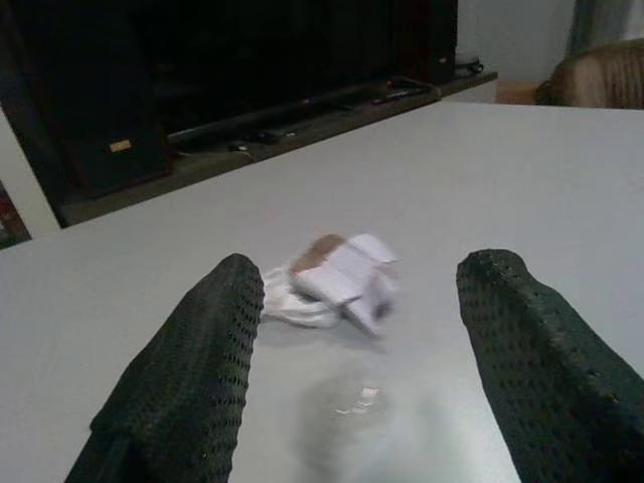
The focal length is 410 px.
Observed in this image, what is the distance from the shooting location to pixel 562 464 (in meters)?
0.061

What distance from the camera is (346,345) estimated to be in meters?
0.291

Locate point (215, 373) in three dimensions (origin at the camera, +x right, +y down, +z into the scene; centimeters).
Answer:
(-1.8, 2.2, 6.7)

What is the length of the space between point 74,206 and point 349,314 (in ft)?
2.970

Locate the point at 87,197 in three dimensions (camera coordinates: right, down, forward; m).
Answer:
(-0.584, -0.108, 0.979)

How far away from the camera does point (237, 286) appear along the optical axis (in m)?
0.086

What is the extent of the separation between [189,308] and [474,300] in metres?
0.063

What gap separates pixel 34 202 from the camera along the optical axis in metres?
0.874

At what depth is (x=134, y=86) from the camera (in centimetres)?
95.4

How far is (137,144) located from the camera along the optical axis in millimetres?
996

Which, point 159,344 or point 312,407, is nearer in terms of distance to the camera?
point 159,344

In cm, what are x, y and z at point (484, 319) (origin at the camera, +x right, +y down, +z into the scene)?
(3.4, 1.7, 8.8)

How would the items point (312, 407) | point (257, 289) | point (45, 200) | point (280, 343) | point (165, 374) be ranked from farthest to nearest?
point (45, 200) → point (280, 343) → point (312, 407) → point (257, 289) → point (165, 374)

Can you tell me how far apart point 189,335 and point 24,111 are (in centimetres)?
109.7

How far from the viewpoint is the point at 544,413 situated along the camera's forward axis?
0.212ft

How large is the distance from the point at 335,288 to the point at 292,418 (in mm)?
96

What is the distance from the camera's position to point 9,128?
814mm

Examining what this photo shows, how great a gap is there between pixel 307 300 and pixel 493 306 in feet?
0.796

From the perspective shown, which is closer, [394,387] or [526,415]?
[526,415]

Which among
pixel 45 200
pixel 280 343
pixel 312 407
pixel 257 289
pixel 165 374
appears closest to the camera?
pixel 165 374

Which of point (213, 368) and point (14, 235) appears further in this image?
point (14, 235)

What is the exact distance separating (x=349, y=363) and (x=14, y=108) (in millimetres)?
991

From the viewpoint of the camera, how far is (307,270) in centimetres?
31.8
